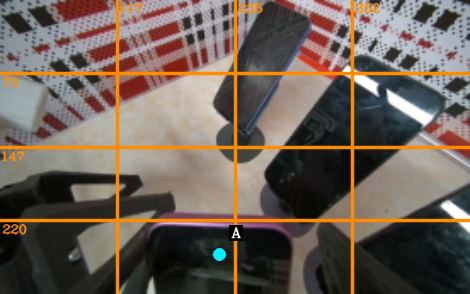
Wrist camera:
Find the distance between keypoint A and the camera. Approx. 7.8 cm.
